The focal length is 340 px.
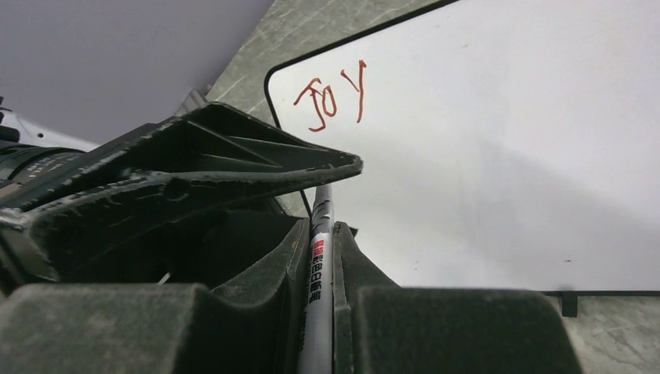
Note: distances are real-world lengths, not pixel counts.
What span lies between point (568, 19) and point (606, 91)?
0.063 m

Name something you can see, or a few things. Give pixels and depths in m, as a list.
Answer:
- marker [317,312]: 0.091 m

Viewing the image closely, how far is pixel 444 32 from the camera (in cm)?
28.8

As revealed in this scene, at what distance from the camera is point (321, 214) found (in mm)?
144

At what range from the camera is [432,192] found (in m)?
0.348

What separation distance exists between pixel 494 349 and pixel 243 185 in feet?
0.378

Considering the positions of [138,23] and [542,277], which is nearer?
[542,277]

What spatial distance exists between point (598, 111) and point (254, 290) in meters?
0.307

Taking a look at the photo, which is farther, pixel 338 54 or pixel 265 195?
pixel 338 54

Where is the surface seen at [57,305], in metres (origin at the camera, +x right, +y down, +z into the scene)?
(-0.027, 0.012, 0.033)

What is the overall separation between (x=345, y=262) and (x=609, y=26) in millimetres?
279

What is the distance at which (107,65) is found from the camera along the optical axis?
601 millimetres

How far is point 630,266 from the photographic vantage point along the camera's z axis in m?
0.302

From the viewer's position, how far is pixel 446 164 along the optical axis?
0.331 m

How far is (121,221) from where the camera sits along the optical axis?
11.2 cm

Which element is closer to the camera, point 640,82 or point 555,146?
point 640,82

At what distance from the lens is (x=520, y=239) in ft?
1.087

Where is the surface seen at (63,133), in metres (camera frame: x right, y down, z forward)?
(-0.518, -0.098, 0.634)
